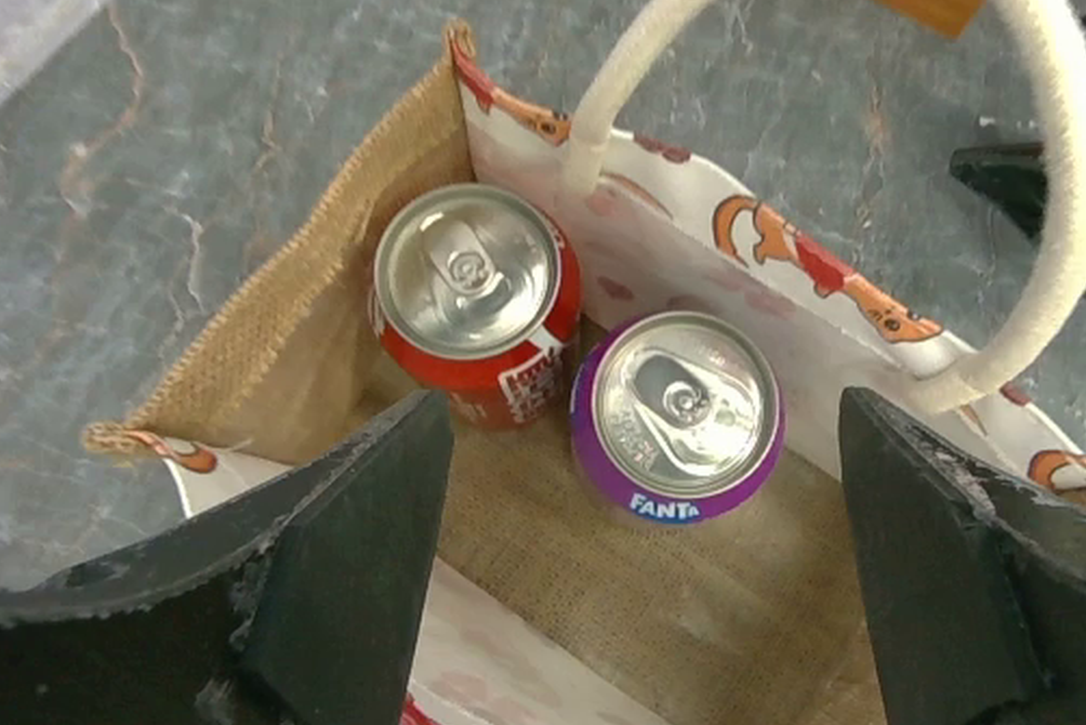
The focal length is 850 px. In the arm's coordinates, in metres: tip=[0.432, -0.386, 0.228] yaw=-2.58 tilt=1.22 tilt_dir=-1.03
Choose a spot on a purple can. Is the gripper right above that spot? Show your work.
Purple can: pixel (676, 397)
Spot straight below the gripper: (626, 470)
Gap right in the picture ≈ 0.013 m
Gap up in the picture ≈ 0.021 m
Picture right, in the arm's axes = (cos(yaw), sin(yaw)) = (cos(-2.58), sin(-2.58)) = (-0.846, -0.533)
Picture up, in the arm's axes = (-sin(yaw), cos(yaw)) = (0.533, -0.846)
Move = gap right × picture right + gap up × picture up = 0.013 × (-0.846, -0.533) + 0.021 × (0.533, -0.846) = (0.000, -0.025) m
Goal = tip + move = (0.432, -0.386) + (0.000, -0.025) = (0.432, -0.411) m
Distance to move = √(0.000² + (-0.025)²) = 0.025 m
Lined up (within 0.02 m)? 0.025 ≥ 0.02, so no
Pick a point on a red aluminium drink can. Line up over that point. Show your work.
Red aluminium drink can: pixel (479, 278)
Spot straight below the gripper: (626, 470)
Gap right in the picture ≈ -0.043 m
Gap up in the picture ≈ 0.055 m
Picture right, in the arm's axes = (cos(yaw), sin(yaw)) = (cos(-2.58), sin(-2.58)) = (-0.846, -0.533)
Picture up, in the arm's axes = (-sin(yaw), cos(yaw)) = (0.533, -0.846)
Move = gap right × picture right + gap up × picture up = -0.043 × (-0.846, -0.533) + 0.055 × (0.533, -0.846) = (0.066, -0.024) m
Goal = tip + move = (0.432, -0.386) + (0.066, -0.024) = (0.498, -0.410) m
Distance to move = √(0.066² + (-0.024)²) = 0.070 m
Lined up before the move (within 0.02 m)? 0.070 ≥ 0.02, so no
